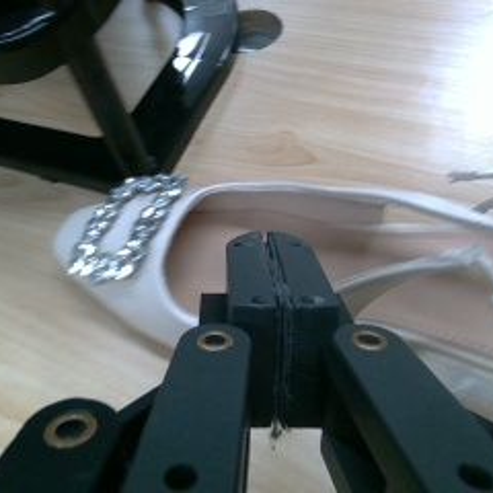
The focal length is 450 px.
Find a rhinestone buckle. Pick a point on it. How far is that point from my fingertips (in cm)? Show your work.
Where the fingertips would meet: pixel (264, 272), depth ≈ 11.2 cm
Rhinestone buckle: pixel (101, 266), depth ≈ 17.8 cm
Ahead = object depth - fingertip depth = 17.8 - 11.2 = 6.6 cm
Right of the fingertips ≈ -5.9 cm
Down from the fingertips ≈ 0.1 cm
Distance = √(ahead² + right² + down²) = √(6.6² + (-5.9)² + 0.1²) = 8.9 cm
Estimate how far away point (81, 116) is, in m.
0.291
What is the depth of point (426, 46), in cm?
27.2
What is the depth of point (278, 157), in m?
0.246
